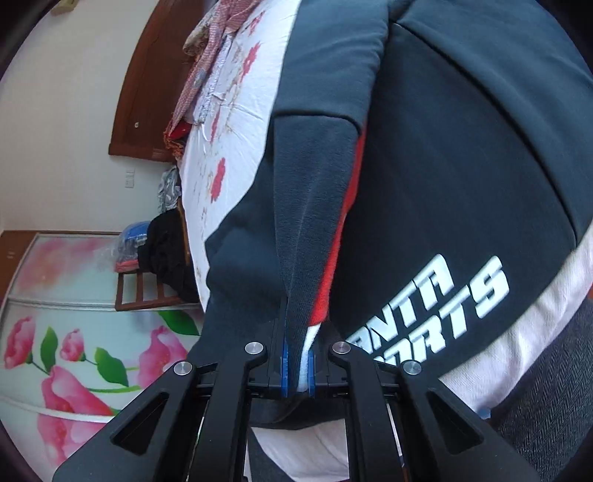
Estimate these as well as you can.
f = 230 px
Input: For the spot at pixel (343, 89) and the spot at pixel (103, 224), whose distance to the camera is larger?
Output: spot at pixel (103, 224)
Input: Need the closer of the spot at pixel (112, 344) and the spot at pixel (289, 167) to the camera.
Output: spot at pixel (289, 167)
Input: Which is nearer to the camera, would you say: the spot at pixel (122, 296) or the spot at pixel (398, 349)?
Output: spot at pixel (398, 349)
